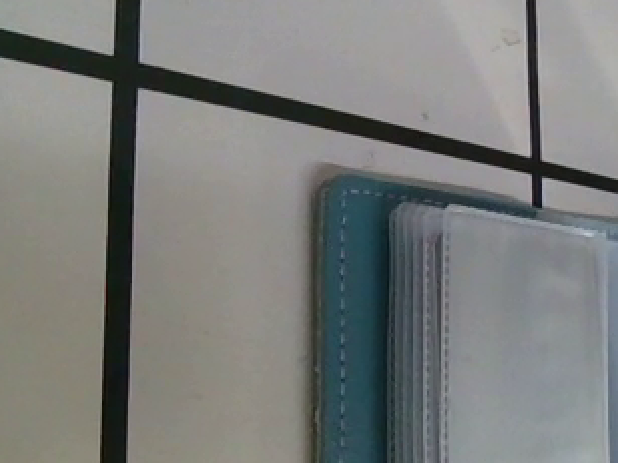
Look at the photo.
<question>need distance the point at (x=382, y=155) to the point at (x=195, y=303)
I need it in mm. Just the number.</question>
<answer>49</answer>
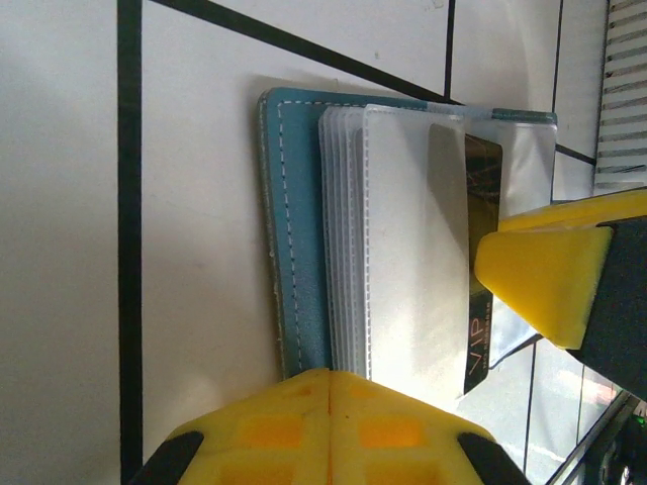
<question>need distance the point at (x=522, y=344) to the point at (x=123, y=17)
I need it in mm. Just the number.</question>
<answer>205</answer>
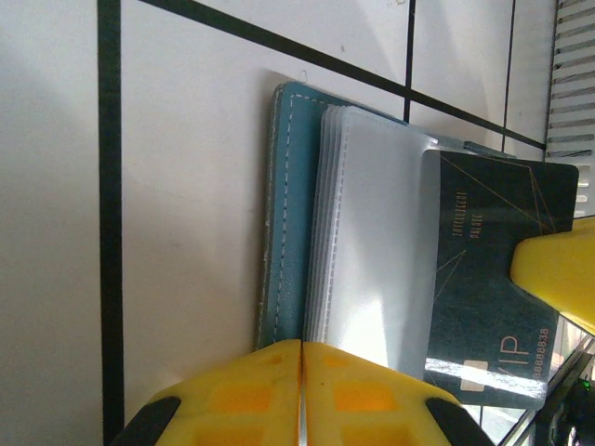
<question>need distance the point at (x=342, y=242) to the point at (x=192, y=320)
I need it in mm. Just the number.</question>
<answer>40</answer>
